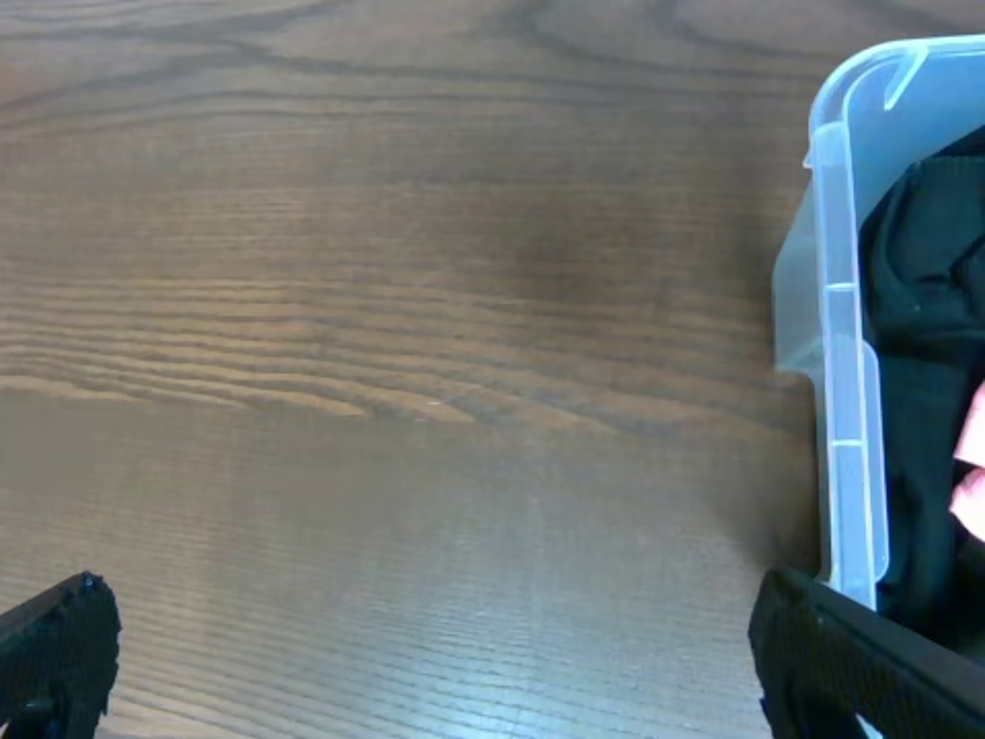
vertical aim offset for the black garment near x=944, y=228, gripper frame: Up: 11 millimetres.
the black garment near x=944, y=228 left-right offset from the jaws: Right: 199 millimetres.
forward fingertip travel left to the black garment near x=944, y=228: 178 millimetres.
